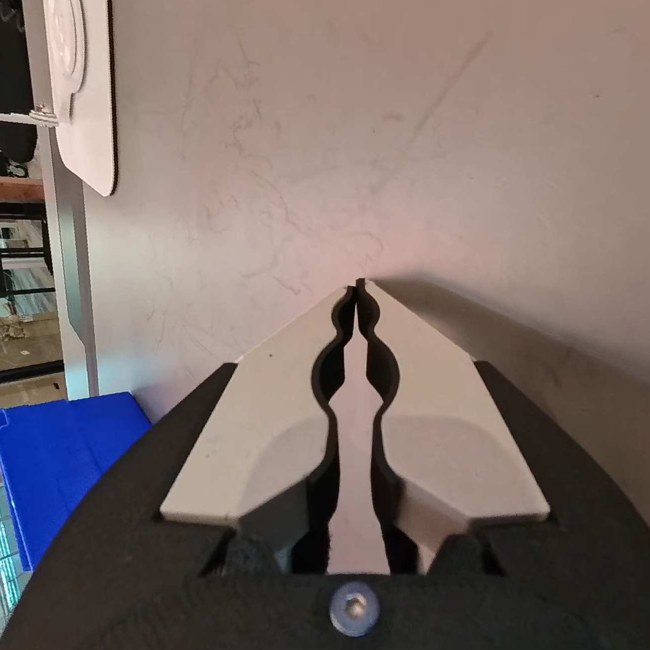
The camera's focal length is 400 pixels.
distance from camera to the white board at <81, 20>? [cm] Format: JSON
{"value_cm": 31.4}
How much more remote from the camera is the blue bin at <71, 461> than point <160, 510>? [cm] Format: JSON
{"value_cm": 25.1}
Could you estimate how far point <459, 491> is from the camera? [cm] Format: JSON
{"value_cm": 6.5}
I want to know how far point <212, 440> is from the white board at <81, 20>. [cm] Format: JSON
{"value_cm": 37.5}
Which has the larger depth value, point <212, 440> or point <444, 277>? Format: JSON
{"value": "point <444, 277>"}
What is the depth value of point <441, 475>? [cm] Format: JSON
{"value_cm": 6.8}
